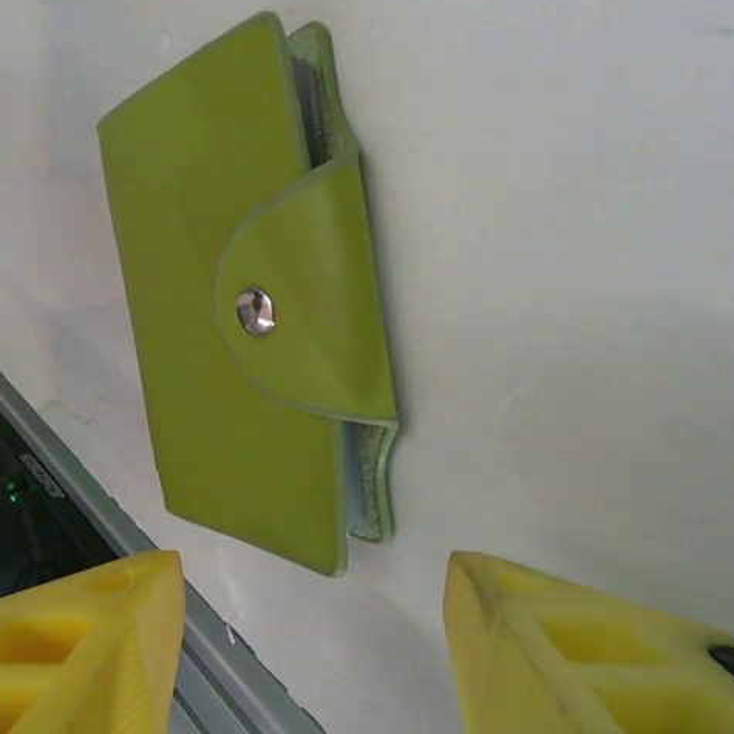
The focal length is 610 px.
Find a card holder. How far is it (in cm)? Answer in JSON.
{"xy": [248, 302], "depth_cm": 12.0}
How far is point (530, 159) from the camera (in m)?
0.09
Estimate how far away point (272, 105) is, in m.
0.11
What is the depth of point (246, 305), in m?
0.12
